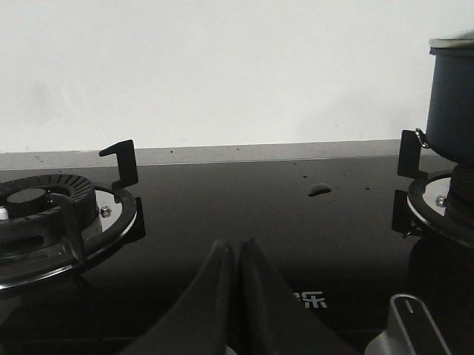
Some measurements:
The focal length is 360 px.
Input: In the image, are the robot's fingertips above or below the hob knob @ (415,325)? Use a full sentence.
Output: The robot's fingertips appear above the hob knob @ (415,325) in the image.
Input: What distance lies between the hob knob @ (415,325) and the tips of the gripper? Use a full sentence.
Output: The distance from the fingertips to the hob knob @ (415,325) is 0.094 meters.
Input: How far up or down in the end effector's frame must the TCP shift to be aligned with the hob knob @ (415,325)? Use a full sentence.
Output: In gripper coordinates, the vertical correction needed to align with the hob knob @ (415,325) is 0.049 meters down.
